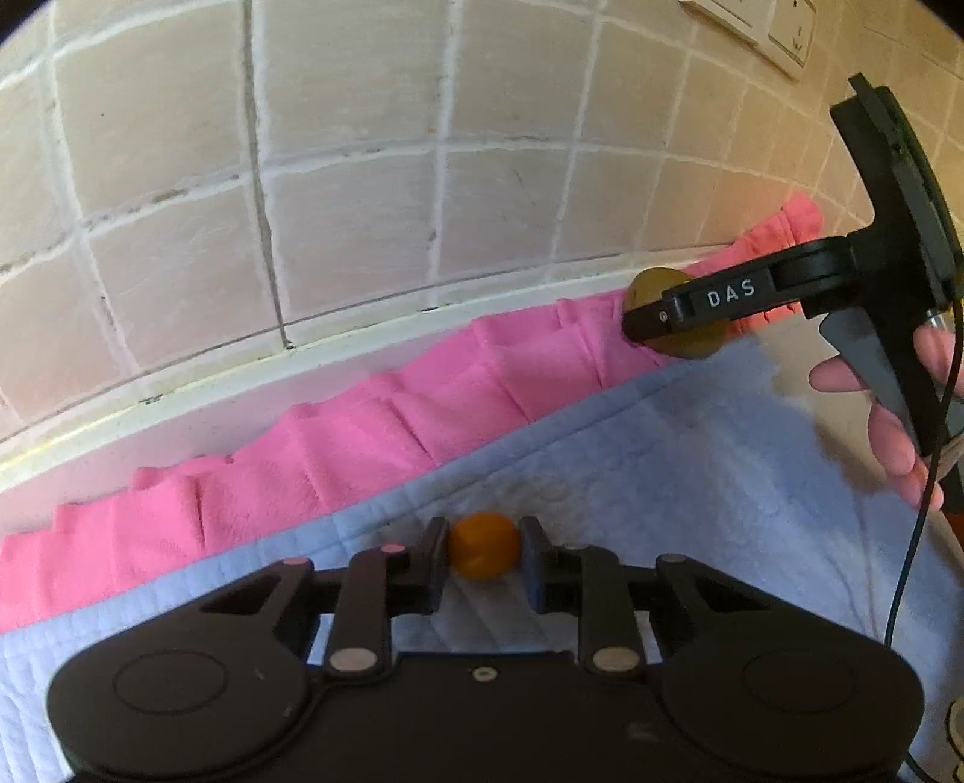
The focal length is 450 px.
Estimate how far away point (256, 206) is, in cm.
14.2
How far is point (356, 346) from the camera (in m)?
0.206
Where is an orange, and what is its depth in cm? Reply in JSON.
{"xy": [483, 542], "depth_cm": 13.5}
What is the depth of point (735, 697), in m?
0.046
